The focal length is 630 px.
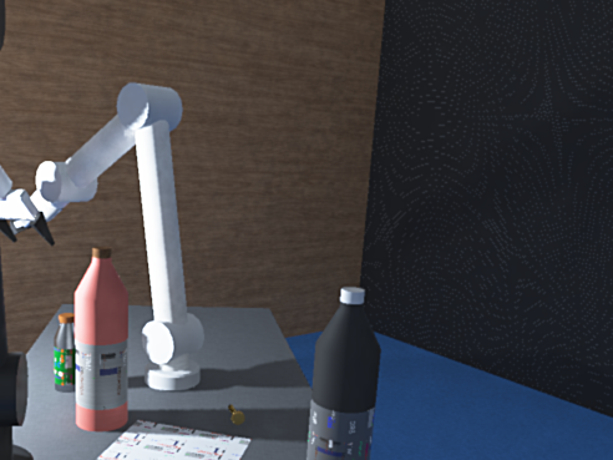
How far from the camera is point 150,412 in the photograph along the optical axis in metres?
1.110

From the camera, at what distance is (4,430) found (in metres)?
0.801

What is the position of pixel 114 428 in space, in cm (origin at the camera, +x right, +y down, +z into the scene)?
(-33.0, 34.0, 102.7)

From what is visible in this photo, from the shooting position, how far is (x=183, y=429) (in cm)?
105.2

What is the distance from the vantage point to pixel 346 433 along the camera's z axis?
0.815 metres

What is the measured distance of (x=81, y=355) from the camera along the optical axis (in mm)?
1003

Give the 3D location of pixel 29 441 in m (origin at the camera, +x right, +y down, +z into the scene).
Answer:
(-0.450, 0.344, 0.959)

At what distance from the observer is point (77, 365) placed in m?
1.014

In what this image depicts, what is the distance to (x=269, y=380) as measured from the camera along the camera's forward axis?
1.313 m

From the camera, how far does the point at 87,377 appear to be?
1.003 meters

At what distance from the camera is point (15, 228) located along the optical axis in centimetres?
142.0

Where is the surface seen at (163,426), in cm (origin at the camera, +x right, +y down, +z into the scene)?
(-24.9, 34.4, 105.4)
